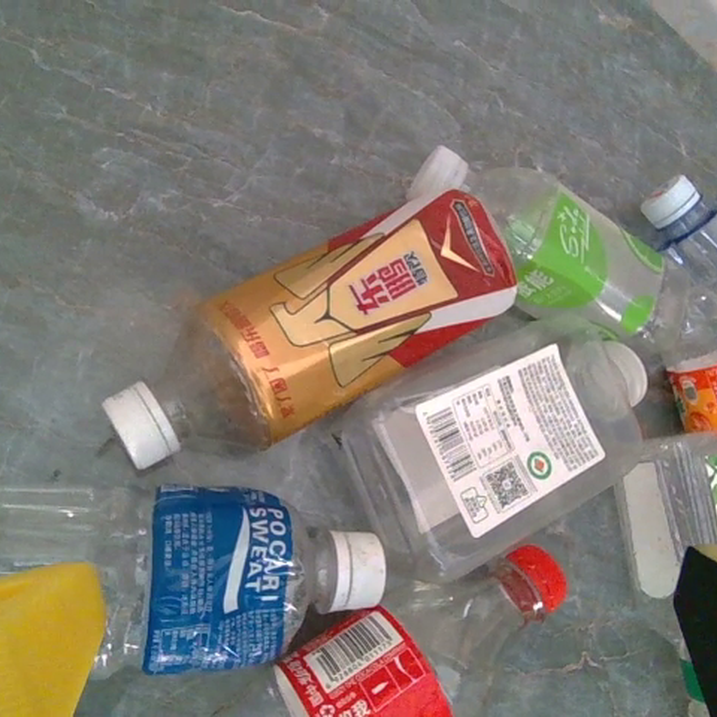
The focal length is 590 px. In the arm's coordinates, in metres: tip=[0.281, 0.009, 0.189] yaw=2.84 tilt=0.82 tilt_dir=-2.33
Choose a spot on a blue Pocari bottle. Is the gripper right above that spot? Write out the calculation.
Blue Pocari bottle: pixel (212, 571)
Spot straight below the gripper: (241, 547)
Offset right in the image: about -0.009 m
Offset up in the image: about -0.008 m
Image right, in the arm's axes = (cos(yaw), sin(yaw)) = (cos(2.84), sin(2.84)) = (-0.955, 0.297)
Image up, in the arm's axes = (-sin(yaw), cos(yaw)) = (-0.297, -0.955)
Move = offset right * image right + offset up * image up = -0.009 * (-0.955, 0.297) + (-0.008) * (-0.297, -0.955) = (0.011, 0.005) m
Goal = tip + move = (0.281, 0.009) + (0.011, 0.005) = (0.292, 0.014) m
Distance to move = sqrt(0.011^2 + 0.005^2) = 0.012 m
Lined up (within 0.02 m)? 0.012 < 0.02, so yes
